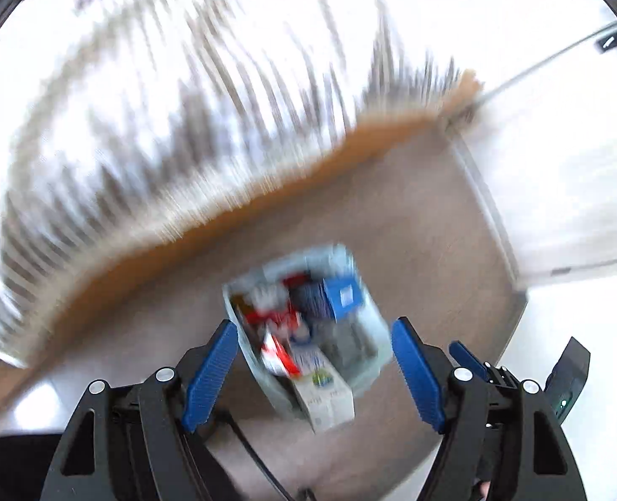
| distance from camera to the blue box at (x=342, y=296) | 395 mm. |
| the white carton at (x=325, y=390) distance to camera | 352 mm. |
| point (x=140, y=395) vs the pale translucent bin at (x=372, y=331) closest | Point (x=140, y=395). |
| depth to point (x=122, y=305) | 452 mm. |
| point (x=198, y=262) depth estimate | 539 mm. |
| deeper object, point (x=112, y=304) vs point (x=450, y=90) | Point (x=112, y=304). |
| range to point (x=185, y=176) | 167 mm. |
